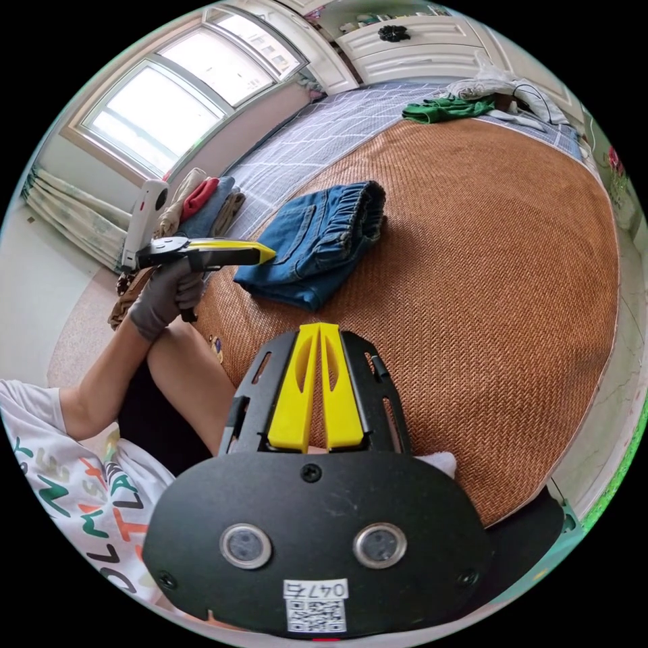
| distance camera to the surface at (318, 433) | 18.9 centimeters |
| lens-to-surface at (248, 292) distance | 32.7 centimeters |
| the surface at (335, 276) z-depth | 22.7 centimeters |
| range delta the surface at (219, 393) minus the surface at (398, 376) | 6.4 centimeters |
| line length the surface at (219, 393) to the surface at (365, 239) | 28.2 centimeters |
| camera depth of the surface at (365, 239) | 21.6 centimeters |
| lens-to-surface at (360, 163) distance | 33.4 centimeters |
